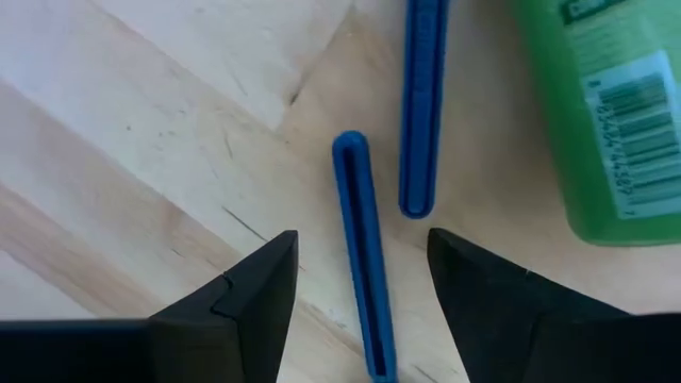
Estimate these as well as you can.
- Estimate the distance between the fingertips and the green bottle at (596, 106).
[A] 11.9 cm
[B] 20.8 cm
[C] 3.9 cm
[D] 6.8 cm
- [D] 6.8 cm
